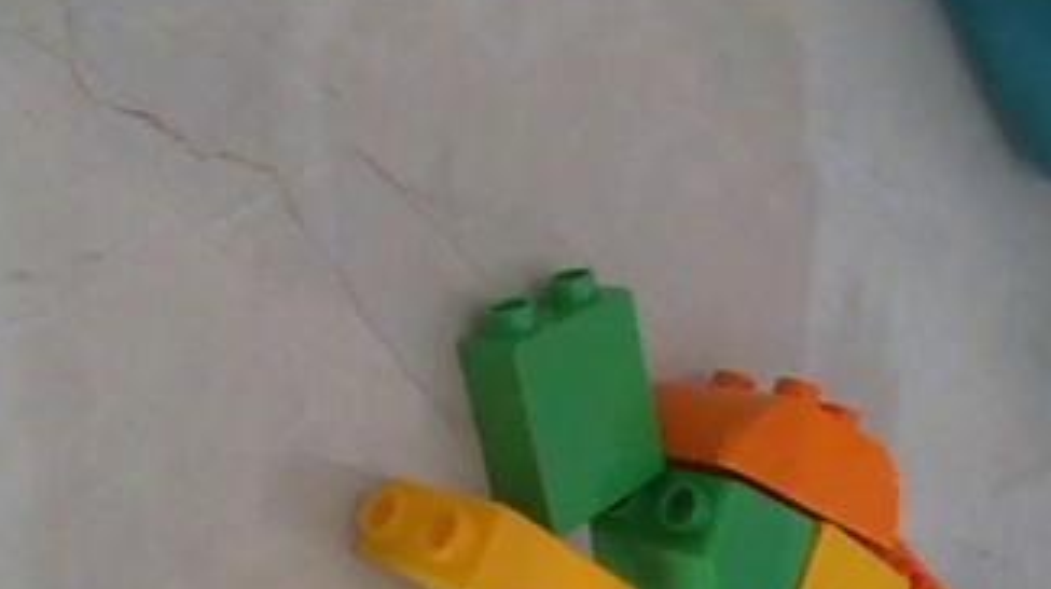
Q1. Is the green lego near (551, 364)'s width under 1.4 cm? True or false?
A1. false

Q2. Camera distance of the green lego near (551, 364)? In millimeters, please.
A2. I'd estimate 226 mm.

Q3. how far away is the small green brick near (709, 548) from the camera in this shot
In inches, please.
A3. 9.3 in, roughly.

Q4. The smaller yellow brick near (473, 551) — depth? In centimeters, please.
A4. 20.1 cm.

